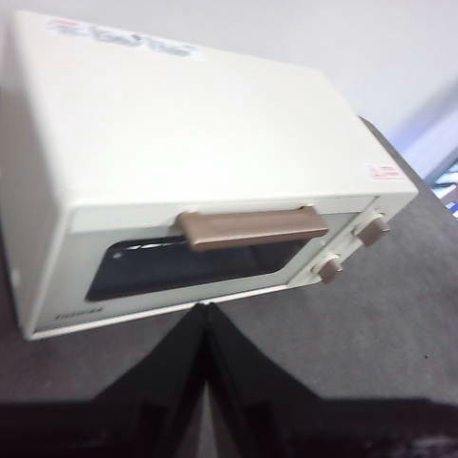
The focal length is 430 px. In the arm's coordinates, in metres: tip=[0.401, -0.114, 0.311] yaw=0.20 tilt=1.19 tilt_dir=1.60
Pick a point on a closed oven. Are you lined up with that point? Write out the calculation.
Closed oven: pixel (179, 143)
Going straight down, the gripper lands: below the picture
Error right in the picture ≈ 0.010 m
Error up in the picture ≈ 0.210 m
Picture right, in the arm's axes = (cos(yaw), sin(yaw)) = (cos(0.20), sin(0.20)) = (0.980, 0.199)
Picture up, in the arm's axes = (-sin(yaw), cos(yaw)) = (-0.199, 0.980)
Move = error right * picture right + error up * picture up = 0.010 * (0.980, 0.199) + 0.210 * (-0.199, 0.980) = (-0.032, 0.208) m
New position = tip + move = (0.401, -0.114) + (-0.032, 0.208) = (0.369, 0.094) m
Distance to move = sqrt((-0.032)^2 + 0.208^2) = 0.210 m
Lined up (within 0.02 m)? 0.210 >= 0.02, so no
